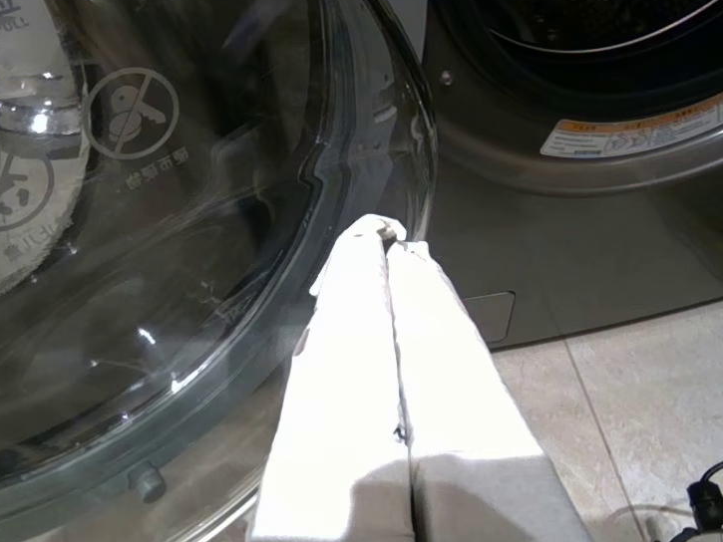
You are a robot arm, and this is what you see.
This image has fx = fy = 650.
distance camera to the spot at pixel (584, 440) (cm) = 82.5
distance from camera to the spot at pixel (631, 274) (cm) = 81.4
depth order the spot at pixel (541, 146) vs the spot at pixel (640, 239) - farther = spot at pixel (640, 239)
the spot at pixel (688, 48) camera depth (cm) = 67.4
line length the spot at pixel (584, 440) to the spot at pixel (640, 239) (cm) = 26.0
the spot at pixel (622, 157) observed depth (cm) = 67.4
